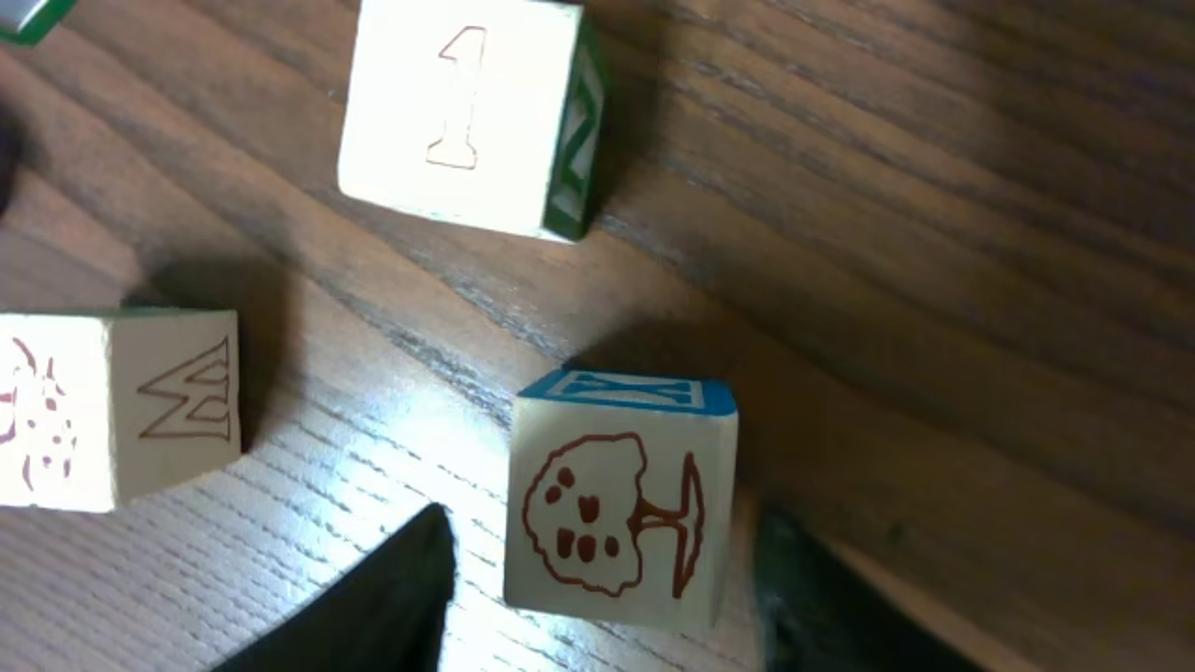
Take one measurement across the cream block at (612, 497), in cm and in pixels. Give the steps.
Physical size ~ 3.0 cm
Endpoints: (509, 489), (730, 508)
Size in the image = sqrt((730 - 509)**2 + (508 - 489)**2) = 222 px
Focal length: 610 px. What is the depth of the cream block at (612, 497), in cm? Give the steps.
Depth = focal length * physical size / size in the image = 610 * 3.0 / 222 = 8.2 cm
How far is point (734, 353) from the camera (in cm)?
10.7
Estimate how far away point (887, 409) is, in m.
0.104
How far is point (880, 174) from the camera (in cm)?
10.1
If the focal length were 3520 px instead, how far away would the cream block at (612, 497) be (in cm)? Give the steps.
Depth = focal length * physical size / size in the image = 3520 * 3.0 / 222 = 47.6 cm
